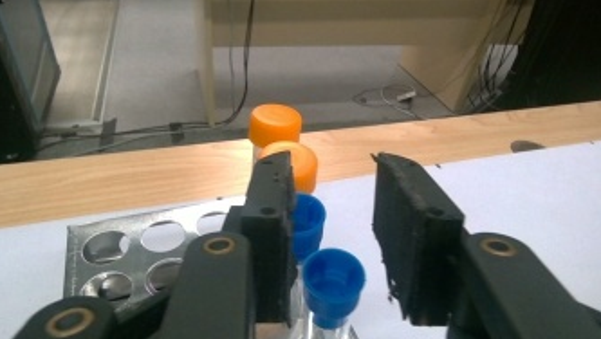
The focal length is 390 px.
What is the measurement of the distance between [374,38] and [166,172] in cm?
139.9

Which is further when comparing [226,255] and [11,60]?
[11,60]

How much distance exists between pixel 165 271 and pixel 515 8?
185.9cm

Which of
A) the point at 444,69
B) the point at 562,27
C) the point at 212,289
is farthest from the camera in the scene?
the point at 444,69

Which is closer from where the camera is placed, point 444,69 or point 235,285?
point 235,285

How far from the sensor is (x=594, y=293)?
0.871ft

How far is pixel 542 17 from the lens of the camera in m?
1.266

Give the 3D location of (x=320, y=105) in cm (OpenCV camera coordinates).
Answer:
(9.1, -29.6, 183.1)

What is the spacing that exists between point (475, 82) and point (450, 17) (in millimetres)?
347

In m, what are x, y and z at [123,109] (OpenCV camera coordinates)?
(-0.764, -0.260, 1.681)

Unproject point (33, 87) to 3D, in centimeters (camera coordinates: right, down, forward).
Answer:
(-93.2, -28.6, 134.9)

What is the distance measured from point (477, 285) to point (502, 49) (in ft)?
6.292

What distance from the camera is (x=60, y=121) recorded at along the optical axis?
5.110 ft

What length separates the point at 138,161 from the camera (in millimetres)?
358

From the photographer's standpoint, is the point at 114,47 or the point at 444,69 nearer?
the point at 444,69

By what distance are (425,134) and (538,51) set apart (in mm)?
1120

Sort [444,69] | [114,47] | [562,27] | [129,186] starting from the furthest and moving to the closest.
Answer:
[114,47] → [444,69] → [562,27] → [129,186]

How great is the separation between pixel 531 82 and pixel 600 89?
19.4 centimetres

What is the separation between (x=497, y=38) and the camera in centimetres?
168.5

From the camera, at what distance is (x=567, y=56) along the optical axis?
1.254 m

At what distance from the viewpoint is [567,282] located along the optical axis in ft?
0.888

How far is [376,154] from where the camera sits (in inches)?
15.96

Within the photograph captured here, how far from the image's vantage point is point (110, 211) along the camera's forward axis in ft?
0.916
